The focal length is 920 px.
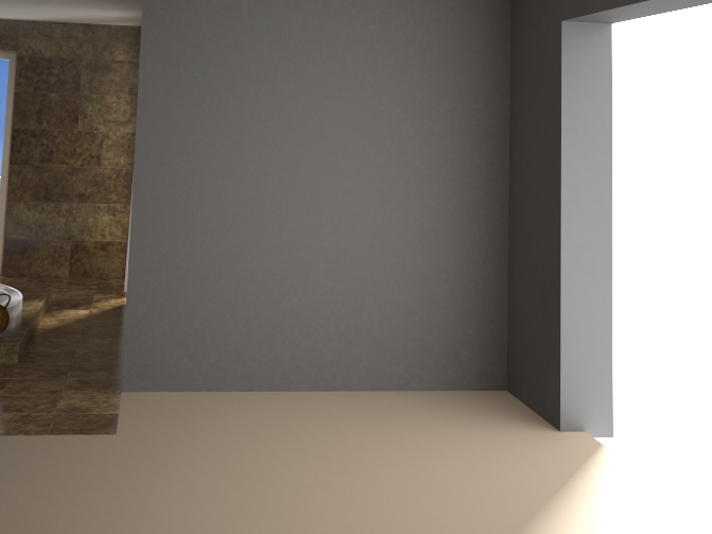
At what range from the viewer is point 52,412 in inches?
203

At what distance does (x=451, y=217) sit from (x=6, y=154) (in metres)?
5.11

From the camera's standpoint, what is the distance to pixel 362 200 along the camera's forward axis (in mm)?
5728

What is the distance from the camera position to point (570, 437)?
529 centimetres

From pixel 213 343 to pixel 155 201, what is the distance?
90cm

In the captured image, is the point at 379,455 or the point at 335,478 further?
the point at 379,455

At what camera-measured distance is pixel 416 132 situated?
18.8ft

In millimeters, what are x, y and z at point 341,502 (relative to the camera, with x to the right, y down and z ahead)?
(-73, 953, 4265)

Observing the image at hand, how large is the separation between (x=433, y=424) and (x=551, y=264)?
1.07 m

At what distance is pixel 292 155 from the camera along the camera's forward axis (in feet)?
18.3

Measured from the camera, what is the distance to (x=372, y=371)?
19.3 ft

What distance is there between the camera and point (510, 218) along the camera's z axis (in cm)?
591

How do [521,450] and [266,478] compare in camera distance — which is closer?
[266,478]

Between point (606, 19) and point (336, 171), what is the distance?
71.5 inches

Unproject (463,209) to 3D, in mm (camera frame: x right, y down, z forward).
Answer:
(666, -358, 5873)

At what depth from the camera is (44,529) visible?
382 centimetres

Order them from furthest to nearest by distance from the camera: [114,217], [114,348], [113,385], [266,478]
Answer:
[114,217]
[114,348]
[113,385]
[266,478]

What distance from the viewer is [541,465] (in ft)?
15.9

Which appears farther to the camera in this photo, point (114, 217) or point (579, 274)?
point (114, 217)

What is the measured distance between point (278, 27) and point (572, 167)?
189 centimetres

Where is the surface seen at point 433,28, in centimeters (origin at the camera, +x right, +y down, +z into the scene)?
(50, -147, 566)

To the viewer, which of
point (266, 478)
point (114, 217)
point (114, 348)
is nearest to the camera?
point (266, 478)

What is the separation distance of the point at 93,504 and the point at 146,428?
958 millimetres
